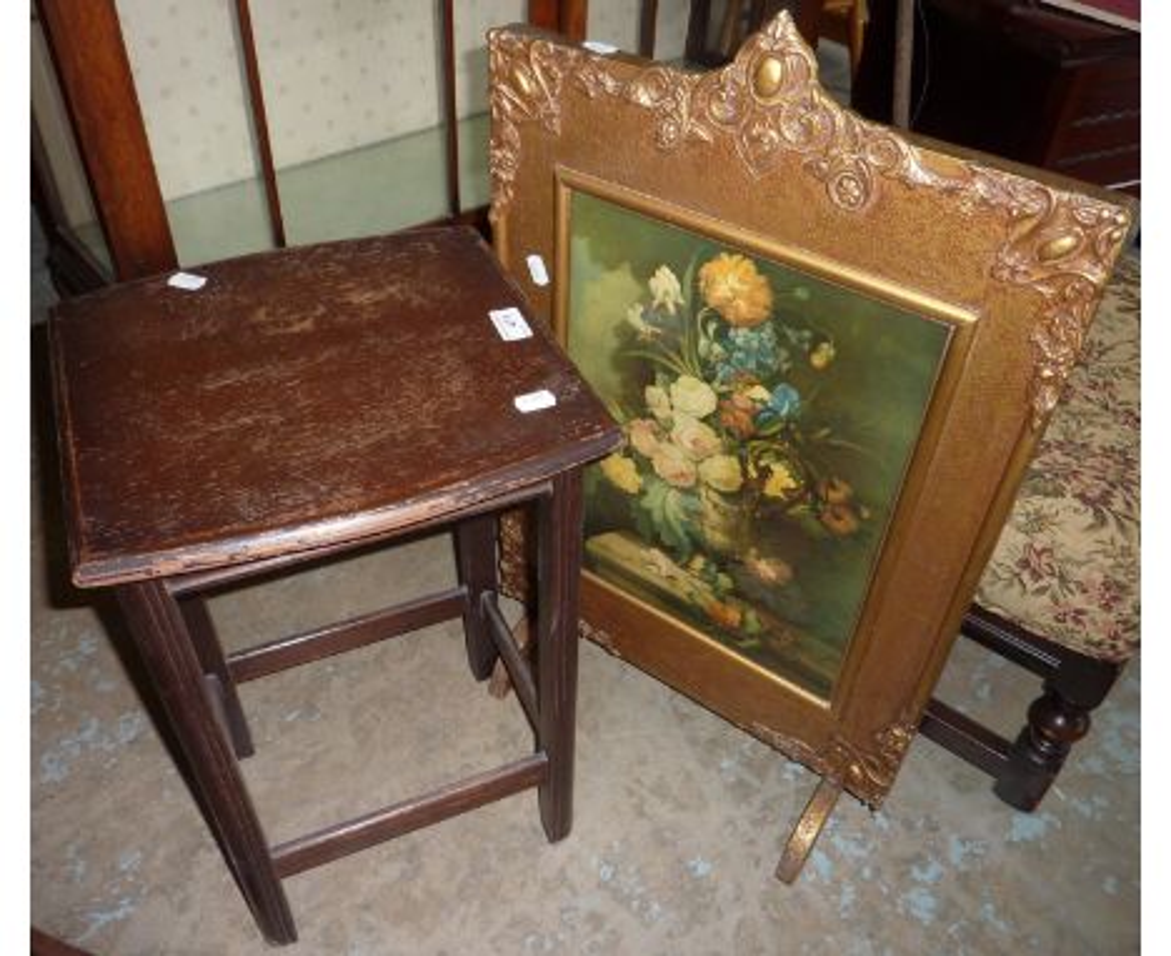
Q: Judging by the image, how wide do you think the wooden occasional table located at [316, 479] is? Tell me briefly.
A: Looks like 37.0 centimeters.
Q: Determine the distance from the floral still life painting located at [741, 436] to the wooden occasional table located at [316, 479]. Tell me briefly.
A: My estimate is 34.1 centimeters.
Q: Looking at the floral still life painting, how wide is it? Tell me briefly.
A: 38.4 centimeters wide.
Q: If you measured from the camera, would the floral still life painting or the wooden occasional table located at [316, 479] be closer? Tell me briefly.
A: The wooden occasional table.
